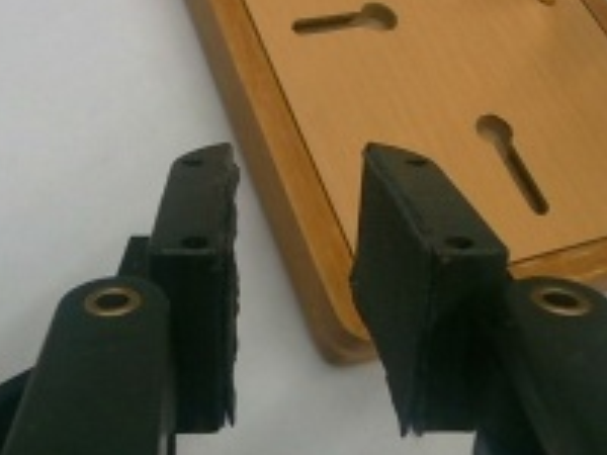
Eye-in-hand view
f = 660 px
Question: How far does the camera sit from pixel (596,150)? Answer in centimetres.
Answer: Roughly 18.3 cm from the viewpoint.

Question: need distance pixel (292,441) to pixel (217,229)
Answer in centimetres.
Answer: roughly 7.2 cm

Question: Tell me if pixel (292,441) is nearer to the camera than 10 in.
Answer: Yes.

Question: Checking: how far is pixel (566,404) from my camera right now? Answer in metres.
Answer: I'd estimate 0.063 m.

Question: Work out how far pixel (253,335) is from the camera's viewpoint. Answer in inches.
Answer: The depth is 6.0 in.

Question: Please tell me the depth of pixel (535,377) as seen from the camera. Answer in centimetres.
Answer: Around 6.8 cm.

